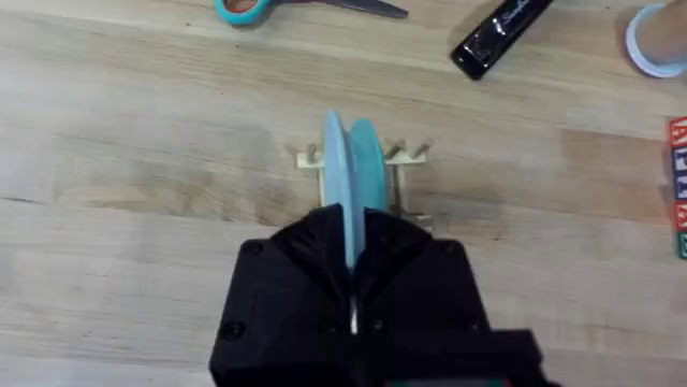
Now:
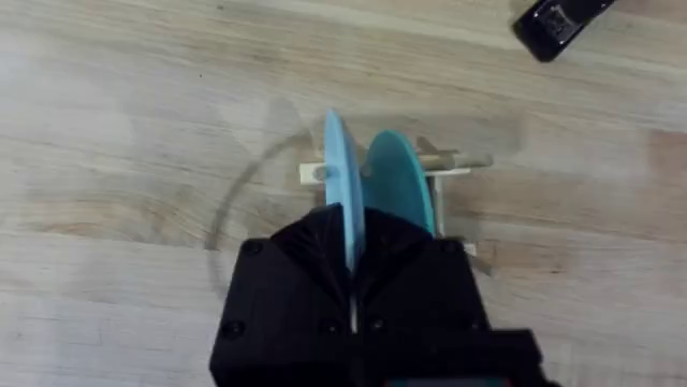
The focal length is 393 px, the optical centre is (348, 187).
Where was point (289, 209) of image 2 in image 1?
[287, 190]
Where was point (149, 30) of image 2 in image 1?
[187, 62]
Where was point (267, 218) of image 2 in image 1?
[271, 197]
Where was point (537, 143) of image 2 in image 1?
[475, 140]
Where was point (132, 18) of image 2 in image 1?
[175, 55]
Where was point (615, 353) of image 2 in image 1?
[552, 305]
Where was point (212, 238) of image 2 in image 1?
[228, 212]
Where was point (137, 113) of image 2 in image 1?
[176, 120]
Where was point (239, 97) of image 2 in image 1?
[251, 108]
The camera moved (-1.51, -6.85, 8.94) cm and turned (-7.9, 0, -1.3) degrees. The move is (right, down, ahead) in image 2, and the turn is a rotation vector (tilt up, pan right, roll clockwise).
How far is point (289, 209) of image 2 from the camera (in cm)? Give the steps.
In image 1: (287, 190)
Lens distortion: small
With the camera's turn undone = (287, 190) rotated by (7.9, 0, 1.3) degrees = (287, 134)
Shift in y = 134 - 209 = -75 px
Pixels from centre = 134 - 187 = -53 px
Depth = (focal length · move down - pixels from centre · move ahead) / shift = (393 · (-6.85) - (-53) · 8.94) / (-75) = (-2692.05 - (-473.82)) / (-75) = -2218.23 / (-75) = 29.6 cm
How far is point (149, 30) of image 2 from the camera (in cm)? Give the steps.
In image 1: (187, 62)
Lens distortion: small
With the camera's turn undone = (187, 62) rotated by (7.9, 0, 1.3) degrees = (182, -5)
Shift in y = -5 - 30 = -35 px
Pixels from centre = -5 - 187 = -192 px
Depth = (focal length · move down - pixels from centre · move ahead) / shift = (393 · (-6.85) - (-192) · 8.94) / (-35) = (-2692.05 - (-1716.48)) / (-35) = -975.57 / (-35) = 27.9 cm
